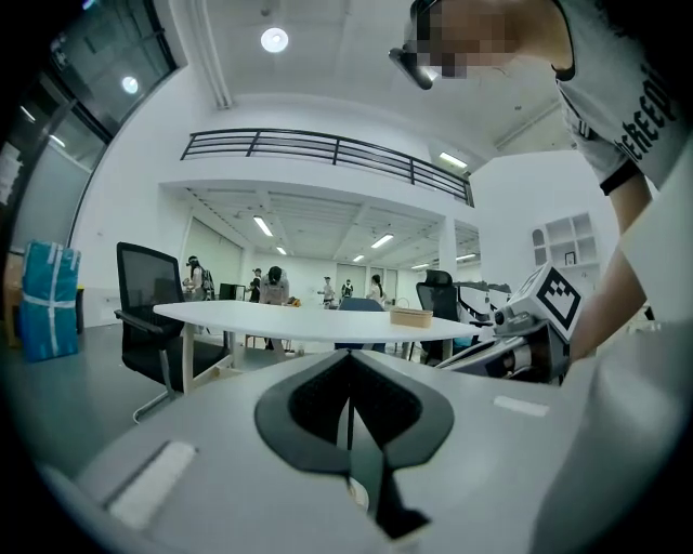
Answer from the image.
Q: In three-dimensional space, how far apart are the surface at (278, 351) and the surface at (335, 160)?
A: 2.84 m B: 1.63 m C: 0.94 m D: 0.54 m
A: A: 2.84 m
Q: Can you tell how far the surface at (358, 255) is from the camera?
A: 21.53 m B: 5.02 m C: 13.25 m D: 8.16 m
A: B: 5.02 m
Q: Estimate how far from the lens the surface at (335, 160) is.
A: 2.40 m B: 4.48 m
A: A: 2.40 m
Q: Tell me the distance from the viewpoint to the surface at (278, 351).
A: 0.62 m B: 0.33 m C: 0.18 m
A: A: 0.62 m
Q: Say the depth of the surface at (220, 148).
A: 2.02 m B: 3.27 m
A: A: 2.02 m
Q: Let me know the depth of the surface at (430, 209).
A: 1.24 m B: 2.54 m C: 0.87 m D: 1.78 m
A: B: 2.54 m
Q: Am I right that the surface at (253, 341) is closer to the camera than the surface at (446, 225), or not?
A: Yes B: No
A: A: Yes
